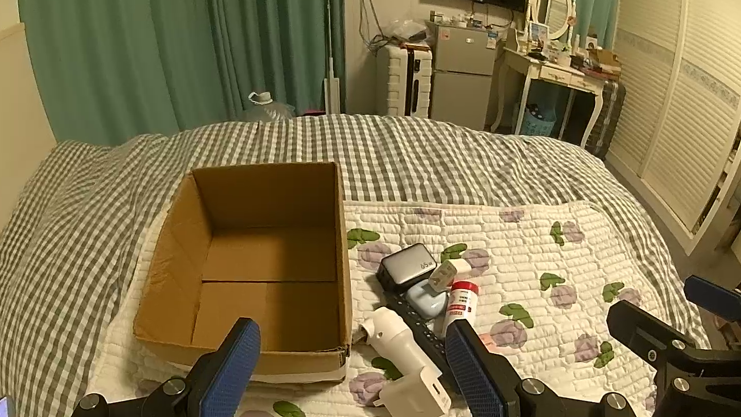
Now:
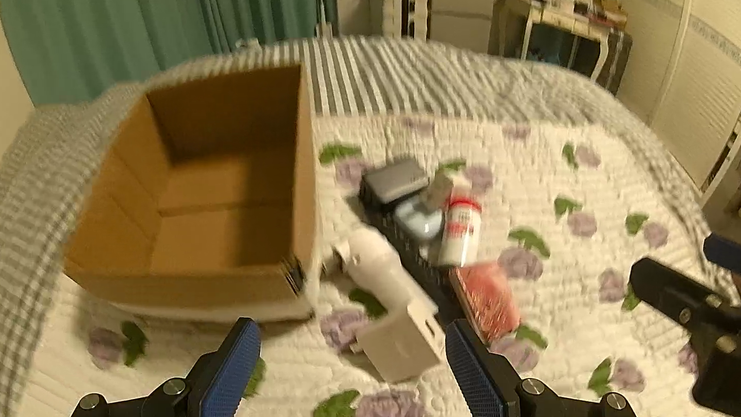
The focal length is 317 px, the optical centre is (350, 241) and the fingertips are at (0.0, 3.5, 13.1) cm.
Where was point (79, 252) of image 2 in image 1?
[147, 323]
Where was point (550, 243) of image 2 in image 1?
[535, 315]
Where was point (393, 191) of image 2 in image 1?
[407, 275]
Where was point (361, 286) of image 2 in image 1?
[382, 356]
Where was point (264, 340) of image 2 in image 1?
[302, 396]
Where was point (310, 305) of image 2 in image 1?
[344, 373]
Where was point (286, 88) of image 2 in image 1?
[324, 182]
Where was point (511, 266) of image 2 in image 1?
[500, 336]
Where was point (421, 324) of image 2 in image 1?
[429, 386]
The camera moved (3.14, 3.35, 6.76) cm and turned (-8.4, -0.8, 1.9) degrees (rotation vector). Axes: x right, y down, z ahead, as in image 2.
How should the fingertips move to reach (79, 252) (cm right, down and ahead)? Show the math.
In image 1: (147, 323)
Lens distortion: too large to triangulate
Estimated depth ≈ 17.9 cm
Right of the camera ≈ -21.0 cm
Down from the camera ≈ 0.9 cm
Offset = (right, down, depth) − fingertips = (-21.0, 0.9, 17.9) − (0.0, 3.5, 13.1) = (-21.0, -2.6, 4.8) cm
Is that point where the fingertips would close? no
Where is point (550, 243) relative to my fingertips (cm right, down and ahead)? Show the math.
In image 1: (535, 315)
Lens distortion: too large to triangulate
Estimated depth ≈ 29.0 cm
Right of the camera ≈ 21.4 cm
Down from the camera ≈ 0.2 cm
Offset = (right, down, depth) − fingertips = (21.4, 0.2, 29.0) − (0.0, 3.5, 13.1) = (21.4, -3.3, 15.9) cm
Is that point where the fingertips would close? no
